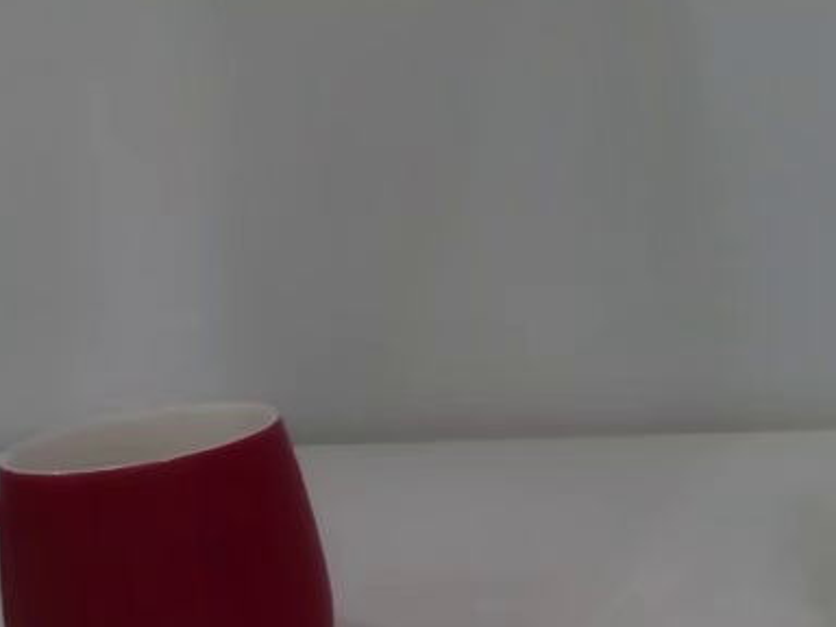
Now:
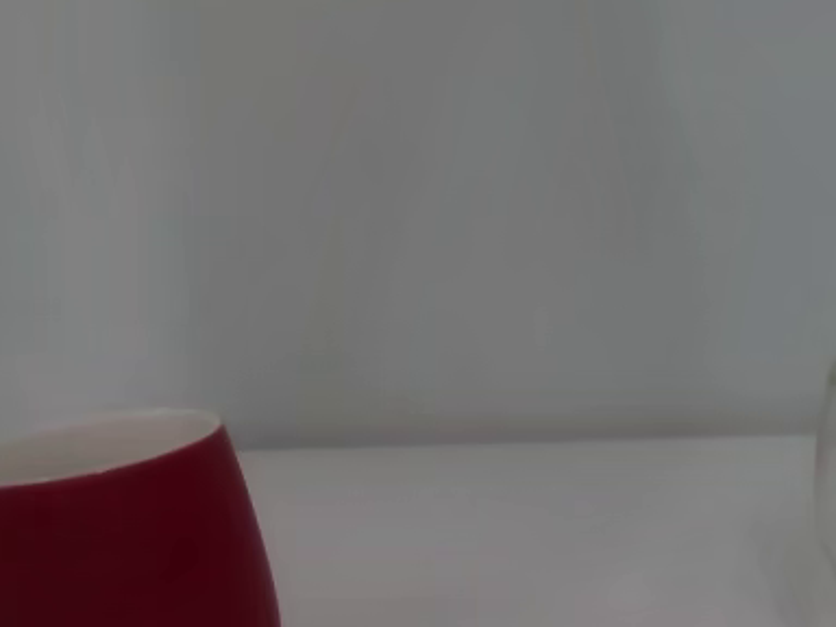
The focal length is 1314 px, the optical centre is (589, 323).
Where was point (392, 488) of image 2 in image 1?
[430, 478]
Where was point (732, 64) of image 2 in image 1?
[762, 66]
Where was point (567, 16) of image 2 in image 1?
[600, 19]
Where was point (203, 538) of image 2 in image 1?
[263, 523]
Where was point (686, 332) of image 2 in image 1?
[716, 327]
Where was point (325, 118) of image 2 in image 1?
[364, 119]
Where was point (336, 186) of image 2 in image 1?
[374, 184]
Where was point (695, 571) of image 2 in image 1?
[727, 559]
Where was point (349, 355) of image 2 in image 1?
[386, 349]
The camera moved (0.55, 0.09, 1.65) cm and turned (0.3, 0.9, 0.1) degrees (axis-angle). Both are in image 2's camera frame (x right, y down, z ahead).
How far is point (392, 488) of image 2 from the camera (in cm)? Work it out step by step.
In image 1: (430, 478)
Lens distortion: small
With the camera's turn undone = (430, 478) rotated by (-0.3, -0.9, -0.1) degrees = (409, 486)
Disparity in x = 409 − 392 = 17 px
Pixels from centre = 409 − 589 = -180 px
Depth = (focal length × move right − pixels from centre × move ahead) / disparity = (1314 × 0.55 − (-180) × 1.65) / 17 = (722.7 − (-297)) / 17 = 1019.7 / 17 = 60.0 cm
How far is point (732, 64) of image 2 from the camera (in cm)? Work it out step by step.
In image 1: (762, 66)
Lens distortion: small
With the camera's turn undone = (762, 66) rotated by (-0.3, -0.9, -0.1) degrees = (740, 73)
Disparity in y = 73 − 64 = 9 px, too small to triangulate
Depth ≈ 59.5 cm
